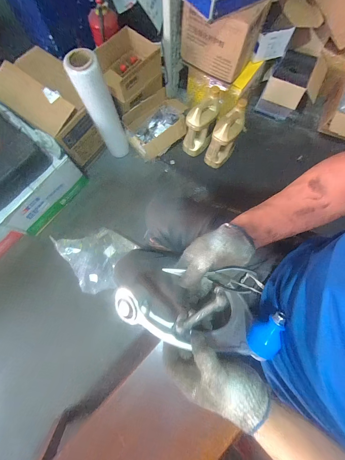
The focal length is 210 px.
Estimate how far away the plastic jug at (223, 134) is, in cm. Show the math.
Edges: (243, 99), (209, 166)
Physical size ≈ 40.6 cm
Size in pixels = √((243 - 209)² + (166 - 99)²) = 75 px
Distance = focal length × physical size / size in pixels = 210 × 40.6 / 75 = 113.7 cm
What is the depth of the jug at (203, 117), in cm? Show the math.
Edges: (213, 86), (191, 156)
Physical size ≈ 39.6 cm
Size in pixels = √((213 - 191)² + (156 - 86)²) = 73 px
Distance = focal length × physical size / size in pixels = 210 × 39.6 / 73 = 113.9 cm
